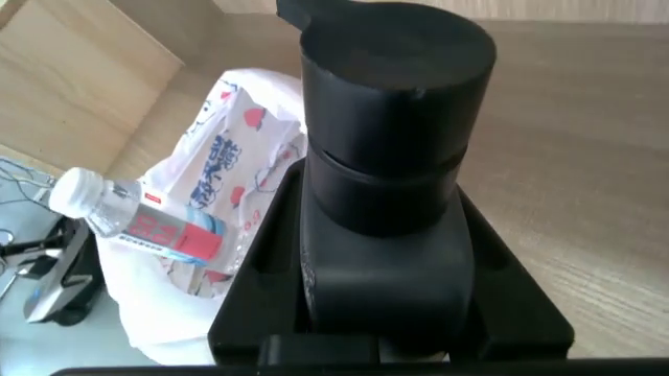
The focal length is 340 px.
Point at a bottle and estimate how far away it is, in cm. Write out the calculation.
Position in the image: (131, 214)
Endpoints: (55, 188), (233, 247)
Span in the image = √((233 - 55)² + (247 - 188)²) = 188 px
Actual span ≈ 17.4 cm
Depth = focal length · actual span / span in the image = 340 · 17.4 / 188 = 31.5 cm
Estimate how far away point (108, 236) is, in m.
0.296
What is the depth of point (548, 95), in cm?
32.3
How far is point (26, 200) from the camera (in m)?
2.161
